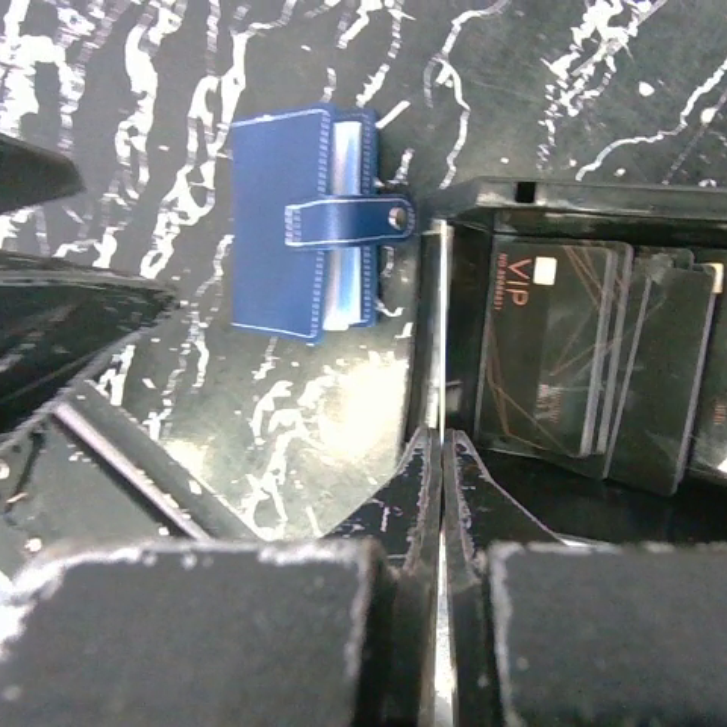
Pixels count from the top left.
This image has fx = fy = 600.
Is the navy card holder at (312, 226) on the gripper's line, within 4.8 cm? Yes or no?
No.
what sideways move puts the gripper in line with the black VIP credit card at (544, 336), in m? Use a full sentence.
Relative to the jaws, the side-to-side position of the black VIP credit card at (544, 336) is 0.042 m right.
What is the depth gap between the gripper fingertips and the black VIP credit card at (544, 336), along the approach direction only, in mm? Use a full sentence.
In the pointing direction, the distance still to close between the jaws and the black VIP credit card at (544, 336) is 94 mm.
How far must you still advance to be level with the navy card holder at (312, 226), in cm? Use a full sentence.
The remaining forward travel before the fingers are even with the navy card holder at (312, 226) is 12.9 cm.
